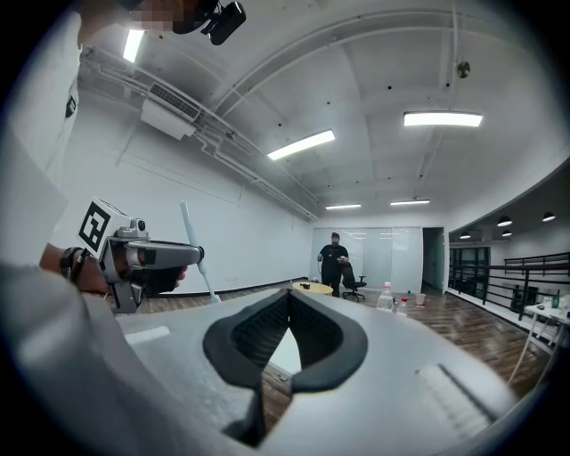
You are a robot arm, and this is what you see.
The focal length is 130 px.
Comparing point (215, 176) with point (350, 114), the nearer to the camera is point (350, 114).
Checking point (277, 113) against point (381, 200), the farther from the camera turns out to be point (381, 200).
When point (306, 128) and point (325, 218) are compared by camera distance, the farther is point (325, 218).
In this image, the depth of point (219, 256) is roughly 2.81 m.
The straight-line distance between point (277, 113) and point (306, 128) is 0.70 m.
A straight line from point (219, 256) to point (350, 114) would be 4.00 m long.
